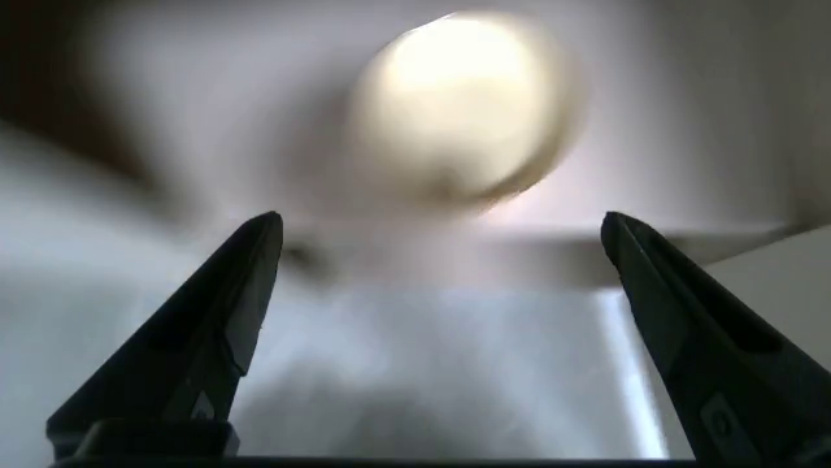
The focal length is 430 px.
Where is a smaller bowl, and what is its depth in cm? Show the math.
Location: (462, 105)
Endpoints: (371, 158), (565, 61)
Apparent size = √((565 − 371)² + (158 − 61)²) = 217 px
Actual size ≈ 15.6 cm
Depth = focal length × actual size ÷ apparent size = 430 × 15.6 ÷ 217 = 30.9 cm
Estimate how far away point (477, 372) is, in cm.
66.1
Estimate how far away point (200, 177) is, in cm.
33.4
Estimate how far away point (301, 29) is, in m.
0.357
